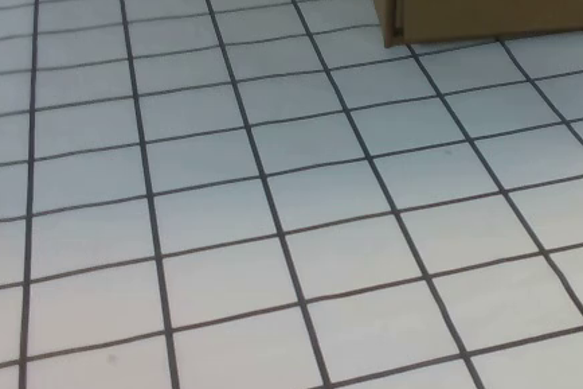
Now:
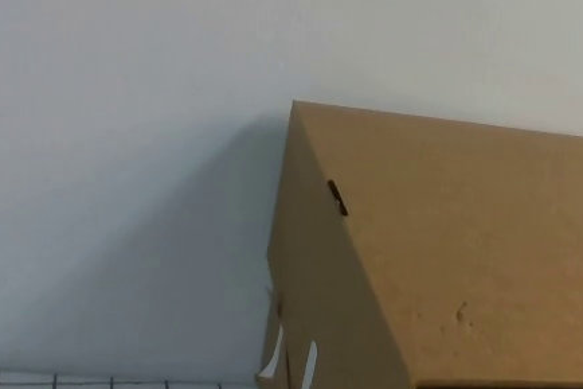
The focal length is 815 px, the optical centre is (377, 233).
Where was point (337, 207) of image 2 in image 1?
out of view
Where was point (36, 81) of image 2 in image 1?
out of view
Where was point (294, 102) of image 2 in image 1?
out of view
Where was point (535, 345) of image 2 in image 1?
out of view
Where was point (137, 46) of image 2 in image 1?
out of view
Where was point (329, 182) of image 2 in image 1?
out of view
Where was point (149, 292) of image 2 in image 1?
out of view
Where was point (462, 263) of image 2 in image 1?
out of view
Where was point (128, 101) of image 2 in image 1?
out of view
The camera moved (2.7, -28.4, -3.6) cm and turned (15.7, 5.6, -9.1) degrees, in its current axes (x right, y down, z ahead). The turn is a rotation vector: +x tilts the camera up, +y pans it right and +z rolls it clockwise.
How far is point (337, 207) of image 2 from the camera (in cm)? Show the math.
Match in image 1: out of view, so can't triangulate
Estimated depth: about 49.6 cm
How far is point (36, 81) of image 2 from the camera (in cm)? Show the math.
Match in image 1: out of view, so can't triangulate
Estimated depth: about 61.8 cm
